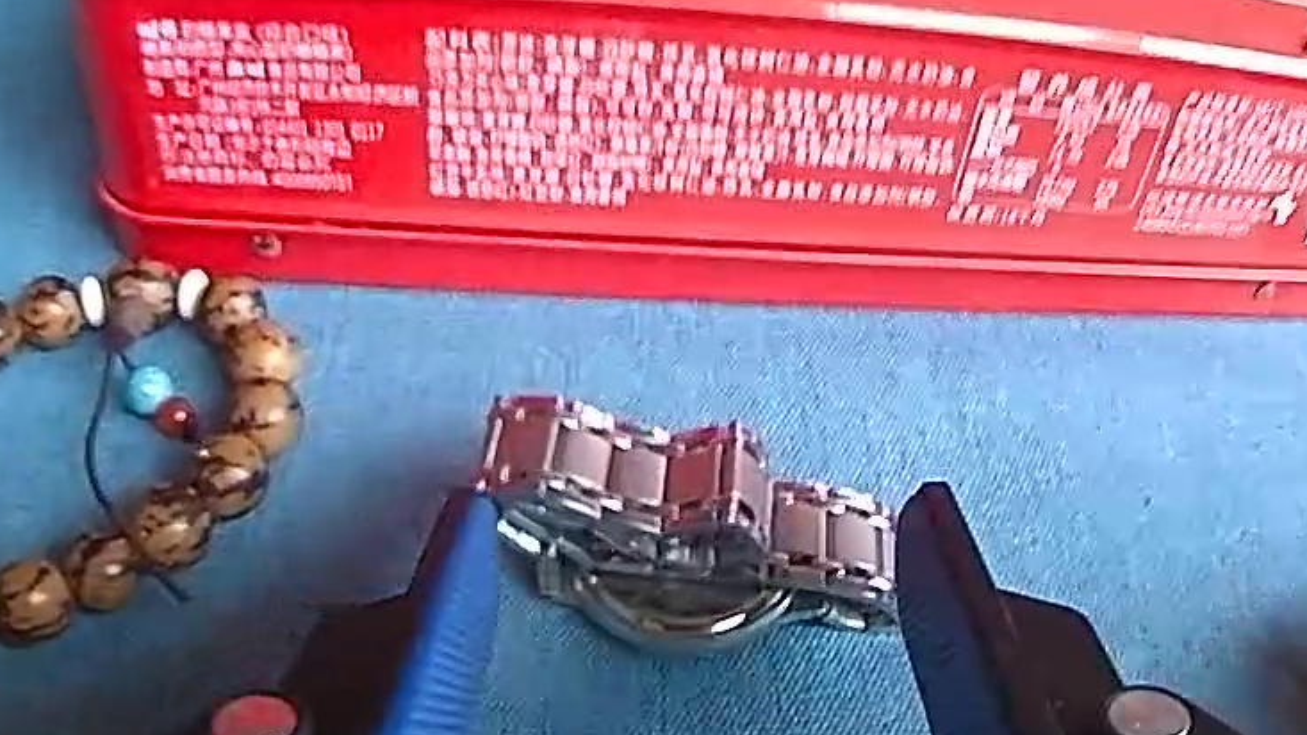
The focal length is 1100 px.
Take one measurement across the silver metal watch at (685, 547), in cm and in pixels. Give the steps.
True size ~ 2.9 cm
Edges: (670, 652), (704, 426)
Apparent size = sqrt((704 - 670)**2 + (652 - 426)**2) = 229 px
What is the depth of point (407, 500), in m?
0.14
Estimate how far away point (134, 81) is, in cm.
14.8
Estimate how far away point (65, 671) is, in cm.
11.2
